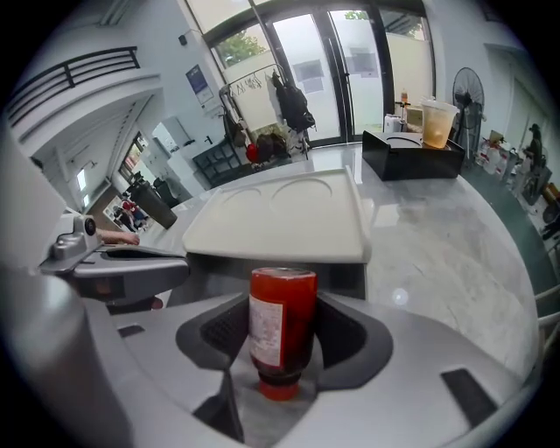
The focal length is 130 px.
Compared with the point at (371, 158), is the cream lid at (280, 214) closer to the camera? Yes.
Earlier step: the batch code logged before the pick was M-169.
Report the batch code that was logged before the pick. The batch code logged before the pick was M-169.
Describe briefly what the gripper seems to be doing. gripping a red bottle
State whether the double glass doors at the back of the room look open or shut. shut
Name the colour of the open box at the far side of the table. black
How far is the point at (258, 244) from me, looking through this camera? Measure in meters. 0.137 m.
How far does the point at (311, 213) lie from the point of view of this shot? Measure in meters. 0.142 m.
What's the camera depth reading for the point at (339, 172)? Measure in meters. 0.171 m.
